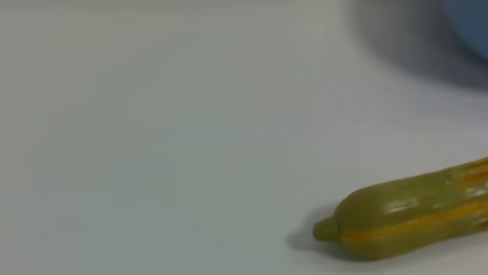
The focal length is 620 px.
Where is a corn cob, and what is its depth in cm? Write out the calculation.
Location: (420, 219)
Opposite edges: (407, 178), (424, 246)
Apparent span = √((424 − 407)² + (246 − 178)²) = 70 px
True span ≈ 4.0 cm
Depth = focal length × true span ÷ apparent span = 620 × 4.0 ÷ 70 = 35.4 cm
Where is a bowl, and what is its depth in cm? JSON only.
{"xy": [479, 14], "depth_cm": 46.8}
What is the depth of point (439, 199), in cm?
35.8
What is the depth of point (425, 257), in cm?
38.6
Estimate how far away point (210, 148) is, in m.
0.457
